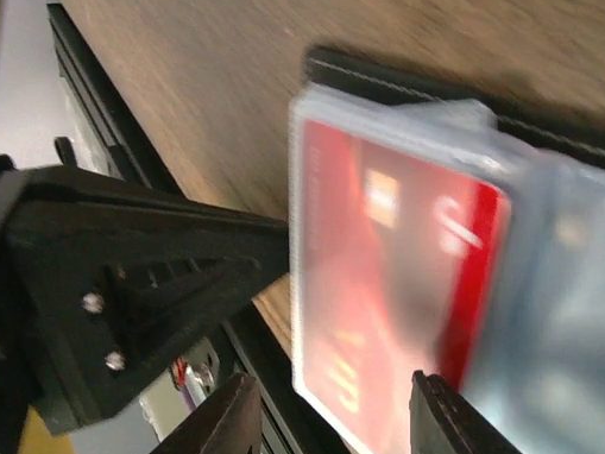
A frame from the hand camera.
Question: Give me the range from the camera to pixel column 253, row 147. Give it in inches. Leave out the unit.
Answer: 6.7

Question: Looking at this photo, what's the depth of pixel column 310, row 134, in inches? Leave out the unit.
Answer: 4.2

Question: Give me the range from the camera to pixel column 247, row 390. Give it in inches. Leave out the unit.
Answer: 3.6

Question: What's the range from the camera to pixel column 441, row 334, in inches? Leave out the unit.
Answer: 3.5

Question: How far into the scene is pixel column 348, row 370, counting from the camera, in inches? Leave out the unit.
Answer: 4.8

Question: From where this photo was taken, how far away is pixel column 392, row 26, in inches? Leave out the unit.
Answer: 3.9

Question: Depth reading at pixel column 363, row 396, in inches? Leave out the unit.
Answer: 4.7

